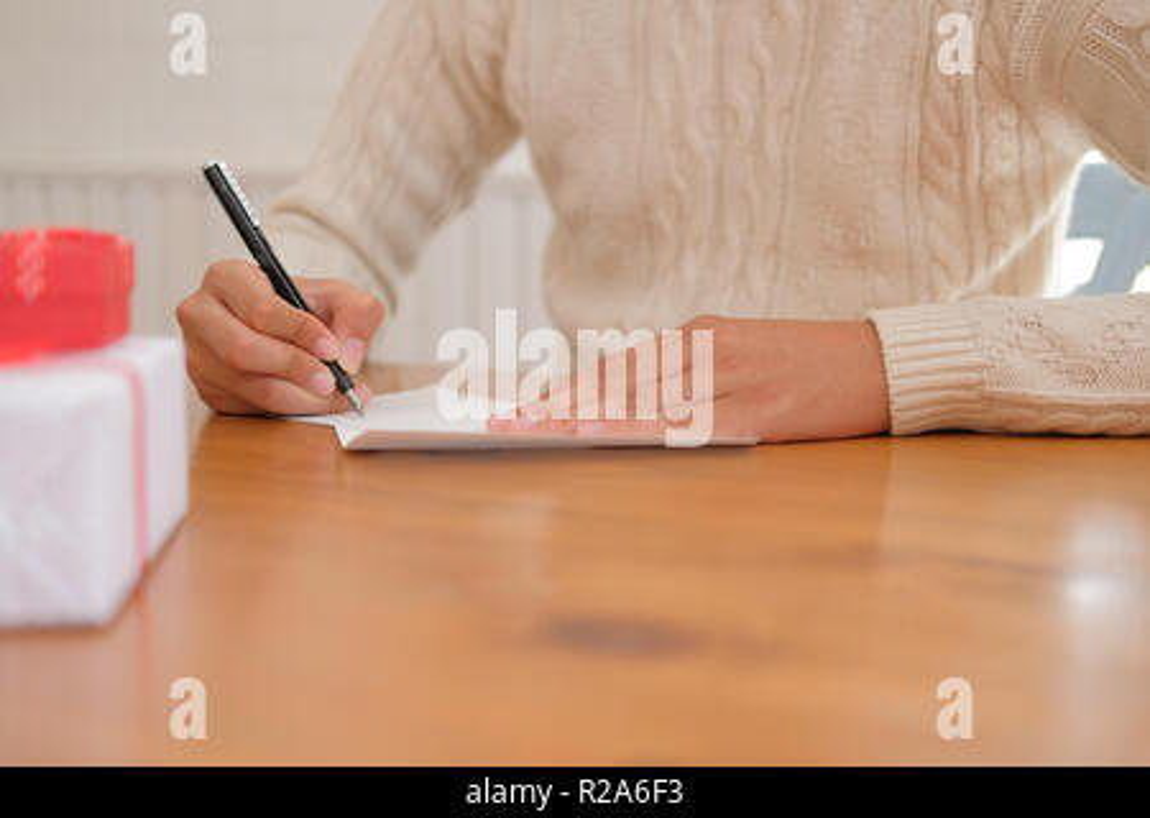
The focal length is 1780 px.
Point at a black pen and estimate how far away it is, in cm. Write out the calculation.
Position in the image: (267, 259)
Endpoints: (210, 164), (361, 412)
Span in pixels = √((361 - 210)² + (412 - 164)²) = 290 px
Actual span ≈ 13.2 cm
Depth = focal length × actual span / span in pixels = 1780 × 13.2 / 290 = 81.0 cm
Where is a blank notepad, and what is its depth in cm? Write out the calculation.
Position in the image: (458, 433)
Endpoints: (290, 417), (755, 443)
Span in pixels = √((755 - 290)² + (443 - 417)²) = 466 px
Actual span ≈ 20.0 cm
Depth = focal length × actual span / span in pixels = 1780 × 20.0 / 466 = 76.4 cm
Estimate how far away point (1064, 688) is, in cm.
50.0
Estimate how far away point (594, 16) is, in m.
1.076
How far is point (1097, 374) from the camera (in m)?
0.813
